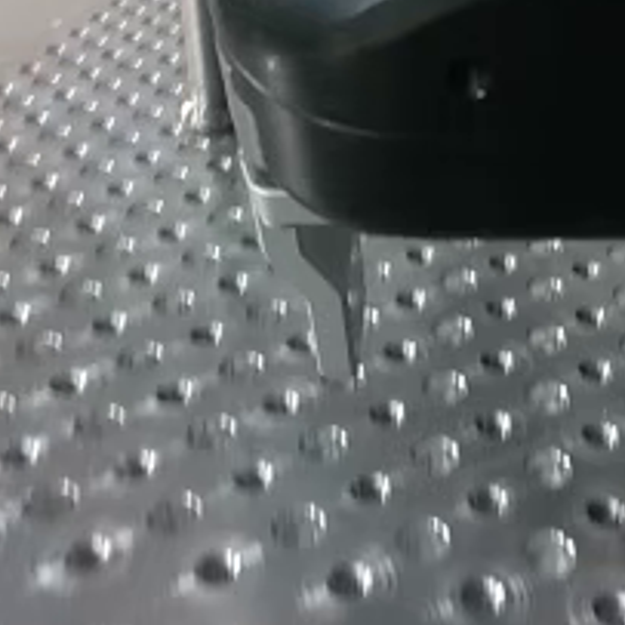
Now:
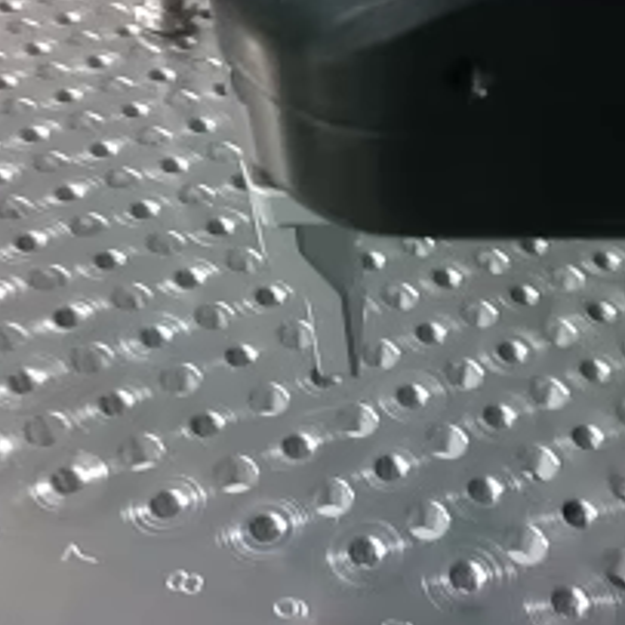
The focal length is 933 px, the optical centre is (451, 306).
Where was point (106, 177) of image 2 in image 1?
[179, 256]
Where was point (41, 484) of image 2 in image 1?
[184, 586]
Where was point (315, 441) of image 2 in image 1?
[508, 499]
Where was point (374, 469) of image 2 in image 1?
[590, 522]
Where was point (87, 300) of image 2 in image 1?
[190, 377]
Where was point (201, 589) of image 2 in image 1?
out of view
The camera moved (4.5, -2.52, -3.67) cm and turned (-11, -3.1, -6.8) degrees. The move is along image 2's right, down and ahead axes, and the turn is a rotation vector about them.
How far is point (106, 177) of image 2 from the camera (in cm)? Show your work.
Same point in image 1: (179, 256)
Lens distortion: small
With the camera's turn undone = (179, 256) rotated by (11, 3.1, 6.8) degrees = (244, 45)
Shift in x = 244 − 106 = 138 px
Pixels from centre = 244 − 451 = -207 px
Depth = (focal length × move right − pixels from centre × move ahead) ÷ shift = (933 × 4.5 − (-207) × (-3.67)) ÷ 138 = (4198.5 − 759.69) ÷ 138 = 3438.81 ÷ 138 = 24.9 cm
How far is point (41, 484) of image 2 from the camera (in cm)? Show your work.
Same point in image 1: (184, 586)
Lens distortion: small
With the camera's turn undone = (184, 586) rotated by (11, 3.1, 6.8) degrees = (227, 368)
Shift in x = 227 − 41 = 186 px
Pixels from centre = 227 − 451 = -224 px
Depth = (focal length × move right − pixels from centre × move ahead) ÷ shift = (933 × 4.5 − (-224) × (-3.67)) ÷ 186 = (4198.5 − 822.08) ÷ 186 = 3376.42 ÷ 186 = 18.2 cm
